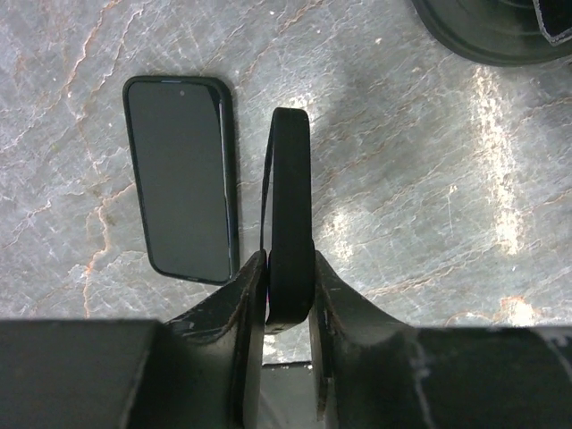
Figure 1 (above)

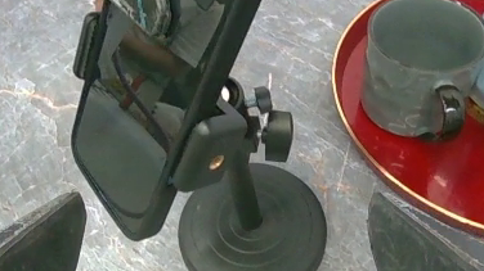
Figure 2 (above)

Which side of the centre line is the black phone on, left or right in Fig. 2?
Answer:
left
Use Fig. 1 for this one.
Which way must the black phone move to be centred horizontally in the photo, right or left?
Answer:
right
